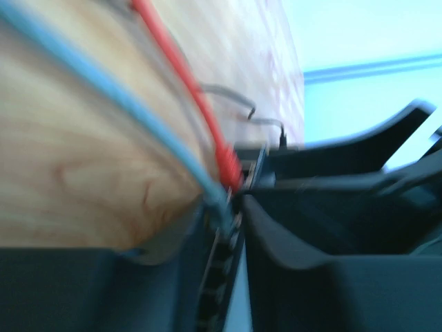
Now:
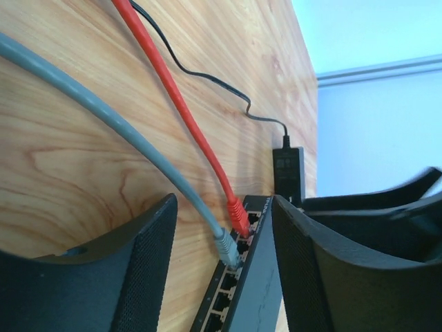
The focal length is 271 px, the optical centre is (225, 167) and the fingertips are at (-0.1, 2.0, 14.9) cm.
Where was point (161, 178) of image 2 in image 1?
[179, 186]
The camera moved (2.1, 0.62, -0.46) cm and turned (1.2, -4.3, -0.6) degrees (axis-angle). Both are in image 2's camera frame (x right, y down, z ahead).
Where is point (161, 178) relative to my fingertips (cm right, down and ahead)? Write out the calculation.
Same point in image 1: (179, 186)
Lens distortion: small
With the camera's turn undone = (179, 186) rotated by (-1.2, 4.3, 0.6) degrees = (199, 191)
Disparity in x = 199 - 161 = 38 px
Pixels from centre = 199 - 225 = -26 px
Depth = (focal length · move right - pixels from centre · move ahead) / disparity = (271 · 2.1 - (-26) · (-0.46)) / 38 = (569.1 - 11.96) / 38 = 557.14 / 38 = 14.7 cm
Right of the camera = (x - centre x) · depth / focal length = (161 - 225) · 14.7 / 271 = -3.5 cm
Down from the camera = (y - centre y) · depth / focal length = (178 - 167) · 14.7 / 271 = 0.6 cm
From the fingertips = (right, down, depth) - fingertips = (-3.5, 0.6, 14.7) - (-0.1, 2.0, 14.9) = (-3.4, -1.4, -0.2) cm
Between the fingers? maybe
